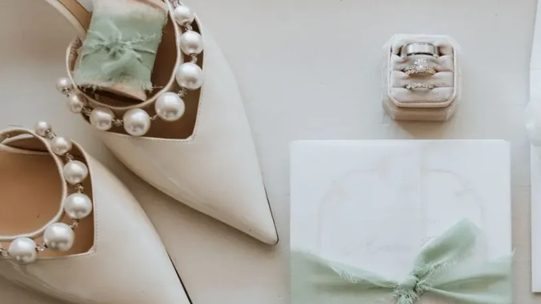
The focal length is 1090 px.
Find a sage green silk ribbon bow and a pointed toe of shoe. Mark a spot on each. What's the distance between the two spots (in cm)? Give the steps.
Sage green silk ribbon bow: pixel (408, 291), depth: about 61.1 cm
Pointed toe of shoe: pixel (114, 266), depth: about 60.1 cm
Gap across the image: about 16.4 cm
Depth gap = 61.1 - 60.1 = 1.0 cm
Distance = sqrt(gap across the image^2 + depth gap^2) = sqrt(16.4^2 + 1.0^2) = 16.4 cm
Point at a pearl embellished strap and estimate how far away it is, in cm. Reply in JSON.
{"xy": [166, 94], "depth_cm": 59.0}
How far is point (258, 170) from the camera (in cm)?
62.4
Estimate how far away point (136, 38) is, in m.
0.587
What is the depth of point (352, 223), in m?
0.619
